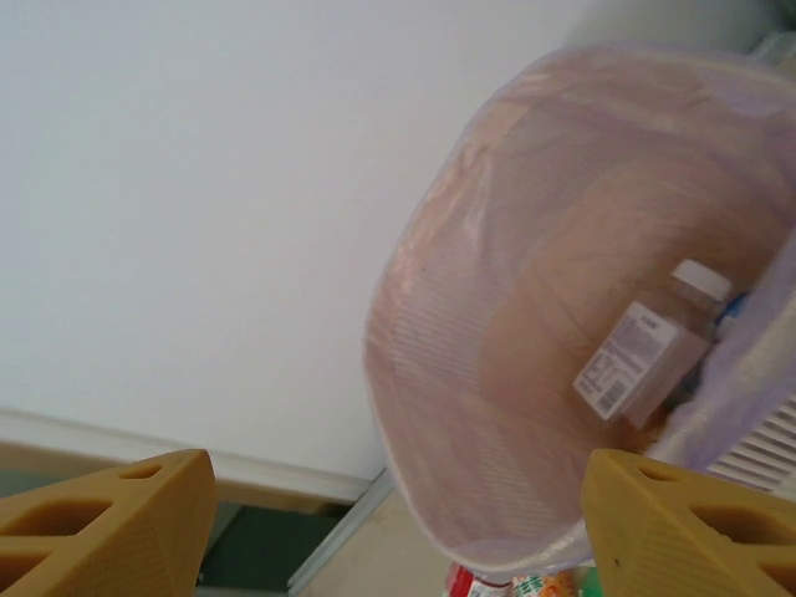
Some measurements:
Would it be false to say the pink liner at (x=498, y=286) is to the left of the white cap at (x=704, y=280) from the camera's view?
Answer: no
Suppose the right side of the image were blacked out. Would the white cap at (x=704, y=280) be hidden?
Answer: yes
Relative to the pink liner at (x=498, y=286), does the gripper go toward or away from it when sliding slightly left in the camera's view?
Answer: away from
